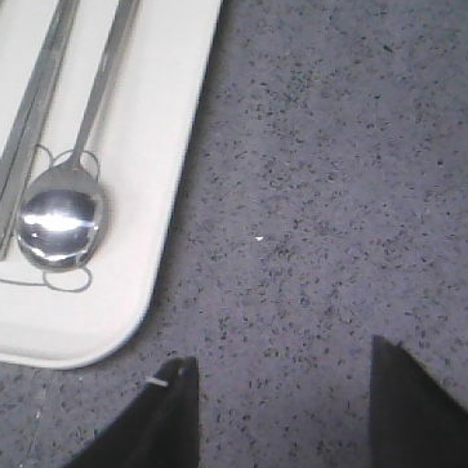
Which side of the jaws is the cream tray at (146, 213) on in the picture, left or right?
Left.

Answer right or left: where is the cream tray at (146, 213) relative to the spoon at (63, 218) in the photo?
Right.

